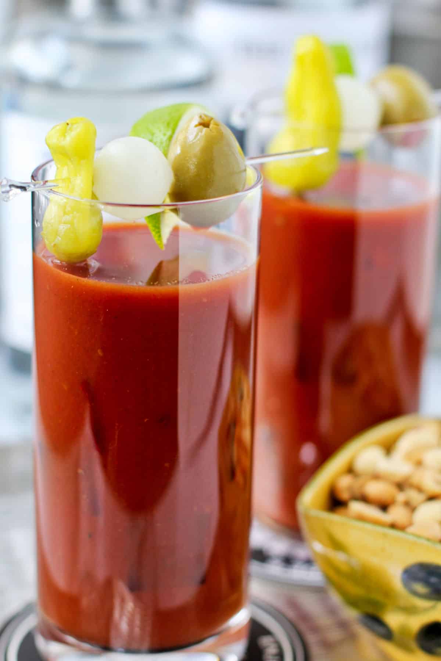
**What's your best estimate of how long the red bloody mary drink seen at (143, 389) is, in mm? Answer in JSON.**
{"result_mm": 160}

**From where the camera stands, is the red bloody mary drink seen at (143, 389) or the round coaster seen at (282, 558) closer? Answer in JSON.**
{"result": "red bloody mary drink"}

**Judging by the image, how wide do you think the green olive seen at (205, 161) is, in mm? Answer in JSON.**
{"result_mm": 24}

